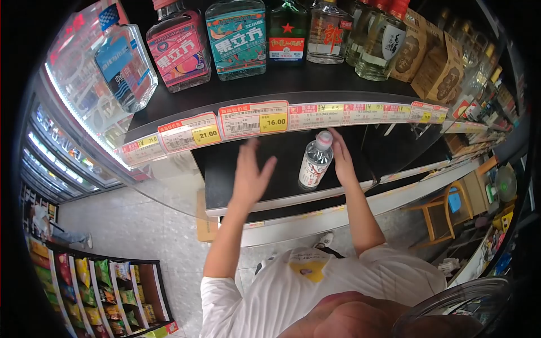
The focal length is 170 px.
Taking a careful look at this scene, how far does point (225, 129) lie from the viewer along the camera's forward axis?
166 millimetres

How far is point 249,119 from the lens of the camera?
167 millimetres

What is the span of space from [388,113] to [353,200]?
274 millimetres

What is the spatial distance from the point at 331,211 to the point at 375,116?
26.82 inches

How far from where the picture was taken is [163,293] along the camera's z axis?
3.945 feet

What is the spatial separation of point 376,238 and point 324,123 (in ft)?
1.275

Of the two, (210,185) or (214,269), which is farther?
(210,185)

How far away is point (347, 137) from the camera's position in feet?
1.915

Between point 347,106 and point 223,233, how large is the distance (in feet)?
1.175

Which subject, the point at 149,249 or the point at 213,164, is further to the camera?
the point at 149,249

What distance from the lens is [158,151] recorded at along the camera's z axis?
161 millimetres

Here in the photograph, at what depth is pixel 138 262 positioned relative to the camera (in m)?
1.228

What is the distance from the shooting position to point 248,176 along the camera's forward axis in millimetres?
384

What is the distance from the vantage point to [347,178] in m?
0.419

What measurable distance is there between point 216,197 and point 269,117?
15.57 inches

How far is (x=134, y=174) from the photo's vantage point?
1.615m

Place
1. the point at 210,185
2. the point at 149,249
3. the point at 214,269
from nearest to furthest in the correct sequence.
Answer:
the point at 214,269, the point at 210,185, the point at 149,249

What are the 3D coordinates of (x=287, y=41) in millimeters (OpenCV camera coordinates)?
(5, -176, 177)

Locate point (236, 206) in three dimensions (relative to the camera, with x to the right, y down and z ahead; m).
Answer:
(-0.106, 0.072, 0.375)

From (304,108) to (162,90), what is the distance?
228 mm

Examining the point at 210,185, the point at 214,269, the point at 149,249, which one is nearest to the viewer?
the point at 214,269

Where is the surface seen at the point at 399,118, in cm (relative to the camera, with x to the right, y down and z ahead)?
(16.9, -8.2, 20.1)
